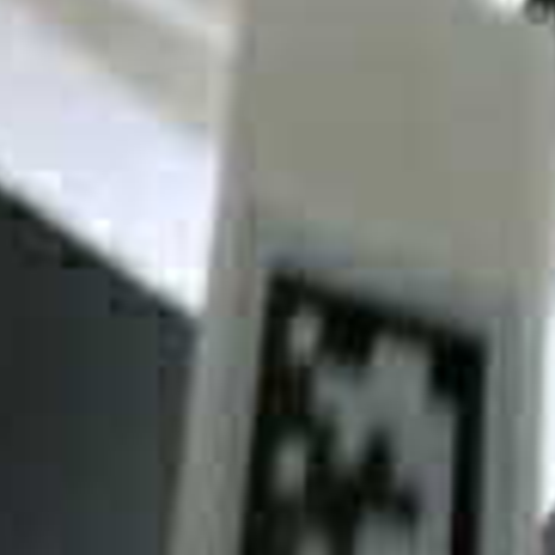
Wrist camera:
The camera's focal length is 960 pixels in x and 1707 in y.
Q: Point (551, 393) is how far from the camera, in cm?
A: About 14.9 centimetres
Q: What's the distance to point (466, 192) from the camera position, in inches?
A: About 3.6 inches
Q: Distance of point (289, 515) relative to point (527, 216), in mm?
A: About 27 millimetres
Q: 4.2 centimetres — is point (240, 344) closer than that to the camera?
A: No
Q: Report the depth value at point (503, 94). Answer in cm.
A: About 9.4 centimetres
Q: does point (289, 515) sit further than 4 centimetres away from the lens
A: Yes
